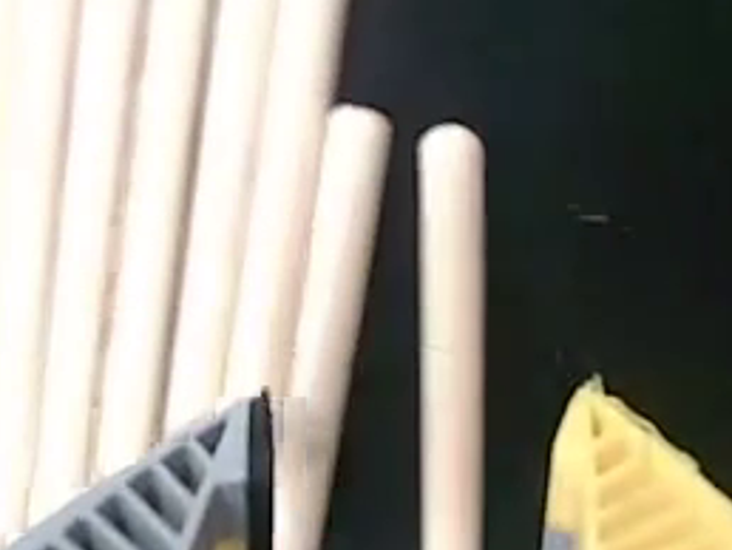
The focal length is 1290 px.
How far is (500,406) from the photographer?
0.431ft

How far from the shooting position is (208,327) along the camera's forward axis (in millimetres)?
133

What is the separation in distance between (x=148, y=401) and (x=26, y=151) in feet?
0.095

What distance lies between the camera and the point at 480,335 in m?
0.129

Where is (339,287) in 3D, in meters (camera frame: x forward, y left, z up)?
(0.129, 0.003, -0.001)

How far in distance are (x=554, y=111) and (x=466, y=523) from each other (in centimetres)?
4.3

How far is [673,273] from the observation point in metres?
0.126

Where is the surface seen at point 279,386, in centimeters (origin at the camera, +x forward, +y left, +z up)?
(13.3, 0.9, -1.2)

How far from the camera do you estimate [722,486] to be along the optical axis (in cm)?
13.1

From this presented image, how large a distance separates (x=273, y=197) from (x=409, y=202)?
0.045 feet

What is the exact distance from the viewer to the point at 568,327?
0.129m

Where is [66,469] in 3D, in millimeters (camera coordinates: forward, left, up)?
(137, 32, -21)

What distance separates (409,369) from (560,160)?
0.026 m

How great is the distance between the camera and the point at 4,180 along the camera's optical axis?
0.428ft

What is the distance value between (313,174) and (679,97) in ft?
0.117

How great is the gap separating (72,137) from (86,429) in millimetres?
31

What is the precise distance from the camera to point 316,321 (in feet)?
0.428

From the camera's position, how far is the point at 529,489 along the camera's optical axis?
0.437 ft
